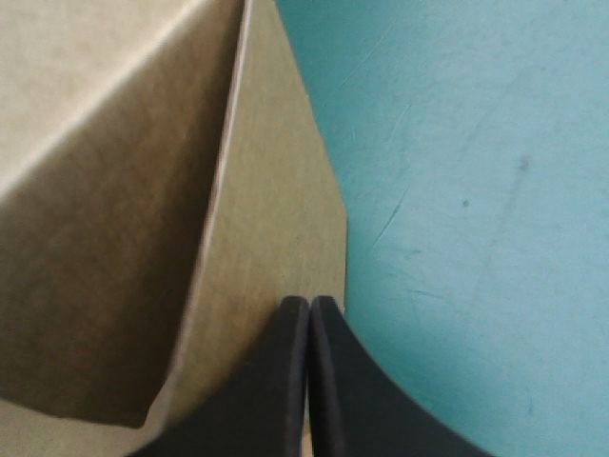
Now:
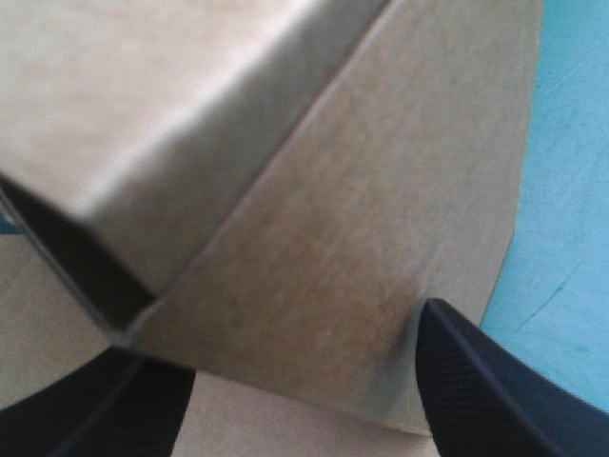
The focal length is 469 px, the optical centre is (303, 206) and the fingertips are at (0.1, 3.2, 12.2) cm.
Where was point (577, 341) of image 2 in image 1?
[412, 247]
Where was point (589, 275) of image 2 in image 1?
[414, 197]
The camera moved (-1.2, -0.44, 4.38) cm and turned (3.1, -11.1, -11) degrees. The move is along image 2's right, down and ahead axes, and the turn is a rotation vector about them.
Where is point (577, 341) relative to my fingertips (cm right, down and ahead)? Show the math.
In image 1: (412, 247)
Lens distortion: small
Without the rotation = (412, 247) rotated by (-3.1, 11.1, 11) degrees = (501, 307)
Parallax in x = 501 - 577 = -76 px
Pixels from centre = 501 - 303 = 198 px
Depth = (focal length * move right - pixels from centre * move ahead) / parallax = (469 * (-1.2) - 198 * 4.38) / (-76) = (-562.8 - 867.24) / (-76) = -1430.04 / (-76) = 18.8 cm
Right of the camera ~ 10.8 cm
Down from the camera ~ 5.3 cm
From the fingertips = (right, down, depth) - fingertips = (10.8, 5.3, 18.8) - (0.1, 3.2, 12.2) = (10.7, 2.1, 6.6) cm
Between the fingers? no
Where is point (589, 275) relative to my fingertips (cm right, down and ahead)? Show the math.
In image 1: (414, 197)
Lens distortion: small
Without the rotation = (414, 197) rotated by (-3.1, 11.1, 11) degrees = (513, 255)
Parallax in x = 513 - 589 = -76 px
Pixels from centre = 513 - 303 = 210 px
Depth = (focal length * move right - pixels from centre * move ahead) / parallax = (469 * (-1.2) - 210 * 4.38) / (-76) = (-562.8 - 919.8) / (-76) = -1482.6 / (-76) = 19.5 cm
Right of the camera = (x - centre x) * depth / focal length = (589 - 303) * 19.5 / 469 = 11.9 cm
Down from the camera = (y - centre y) * depth / focal length = (275 - 206) * 19.5 / 469 = 2.9 cm
From the fingertips = (right, down, depth) - fingertips = (11.9, 2.9, 19.5) - (0.1, 3.2, 12.2) = (11.8, -0.3, 7.3) cm
Between the fingers? no
